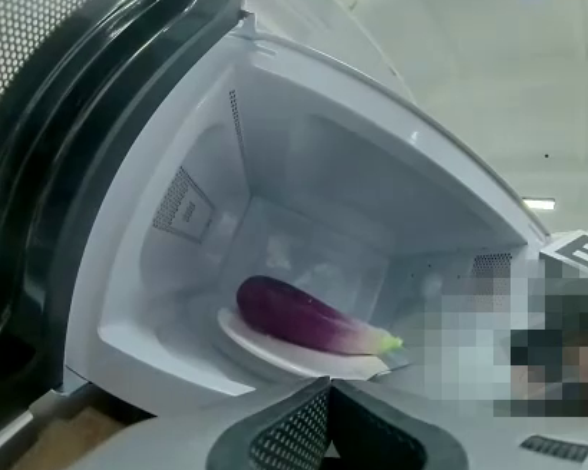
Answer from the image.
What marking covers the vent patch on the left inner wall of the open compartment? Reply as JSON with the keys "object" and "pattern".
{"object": "vent patch", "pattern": "small dots or holes"}
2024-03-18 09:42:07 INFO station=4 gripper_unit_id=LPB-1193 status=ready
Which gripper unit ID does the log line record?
The log line records the gripper unit ID as LPB-1193.
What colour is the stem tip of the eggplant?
Light yellowish green
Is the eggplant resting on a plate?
Yes, the eggplant is resting on a plate.
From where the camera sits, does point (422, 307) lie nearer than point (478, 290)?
no
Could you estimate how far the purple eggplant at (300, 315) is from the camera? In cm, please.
That's 15.3 centimetres.
